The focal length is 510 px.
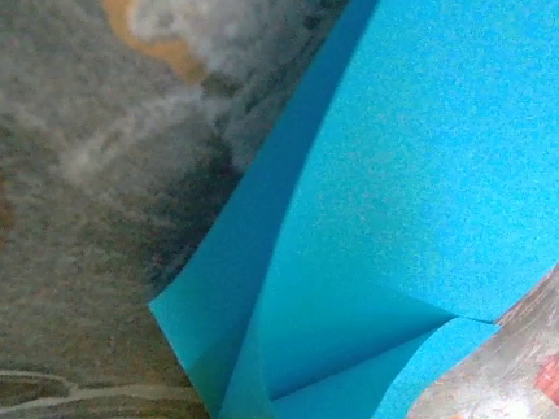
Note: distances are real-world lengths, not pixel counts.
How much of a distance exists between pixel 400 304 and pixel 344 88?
0.04 m

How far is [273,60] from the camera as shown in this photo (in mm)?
43

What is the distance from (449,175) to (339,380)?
3.7 centimetres

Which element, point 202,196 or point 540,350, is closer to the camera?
point 202,196

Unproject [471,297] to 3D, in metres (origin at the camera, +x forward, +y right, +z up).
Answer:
(0.096, 0.036, -0.017)

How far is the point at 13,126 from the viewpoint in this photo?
3.4 cm

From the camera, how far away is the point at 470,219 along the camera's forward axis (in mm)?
75

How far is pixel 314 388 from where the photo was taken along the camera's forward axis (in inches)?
3.04

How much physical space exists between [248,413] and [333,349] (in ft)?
0.06

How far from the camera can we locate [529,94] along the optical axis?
6.3 centimetres

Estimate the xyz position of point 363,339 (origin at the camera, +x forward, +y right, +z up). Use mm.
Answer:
(79, 13, -20)

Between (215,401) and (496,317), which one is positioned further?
(496,317)

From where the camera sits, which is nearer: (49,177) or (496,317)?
(49,177)

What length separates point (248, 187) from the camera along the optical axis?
4.8 cm

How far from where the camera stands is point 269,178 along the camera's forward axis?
0.05 meters

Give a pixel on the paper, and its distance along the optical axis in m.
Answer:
(480, 157), 0.066 m

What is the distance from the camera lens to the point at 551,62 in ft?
0.20

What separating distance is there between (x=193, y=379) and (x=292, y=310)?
0.01 m
